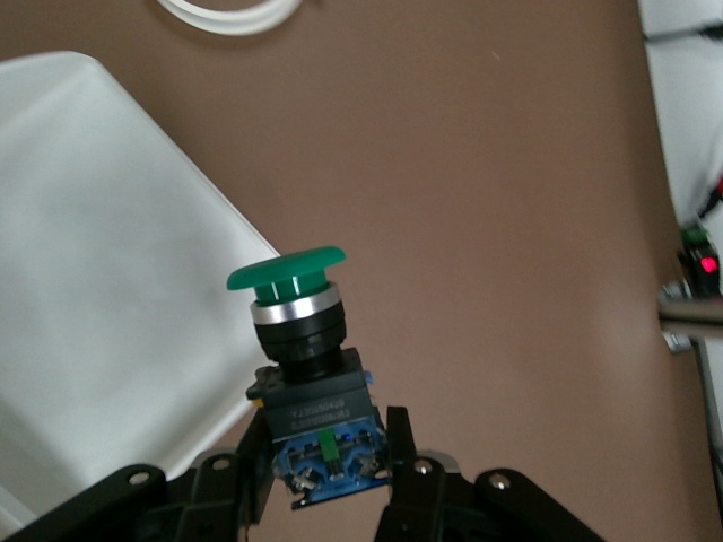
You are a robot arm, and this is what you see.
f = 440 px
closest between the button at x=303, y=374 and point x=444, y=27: the button at x=303, y=374
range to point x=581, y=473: 19 inches
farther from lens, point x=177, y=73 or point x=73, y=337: point x=177, y=73
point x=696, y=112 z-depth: 19 inches
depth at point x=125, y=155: 14 inches
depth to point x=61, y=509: 4 inches
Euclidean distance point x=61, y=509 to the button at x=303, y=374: 3 inches
